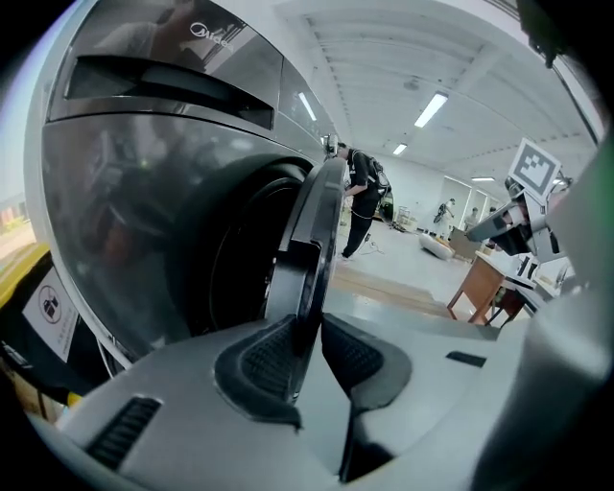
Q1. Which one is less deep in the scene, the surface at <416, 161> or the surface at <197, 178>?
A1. surface at <197, 178>

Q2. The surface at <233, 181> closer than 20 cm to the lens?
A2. Yep

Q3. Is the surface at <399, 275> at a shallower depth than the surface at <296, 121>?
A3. Nope

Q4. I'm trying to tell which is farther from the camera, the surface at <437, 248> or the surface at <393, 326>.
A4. surface at <437, 248>

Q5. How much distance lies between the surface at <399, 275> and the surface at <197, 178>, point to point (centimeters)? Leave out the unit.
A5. 223.3

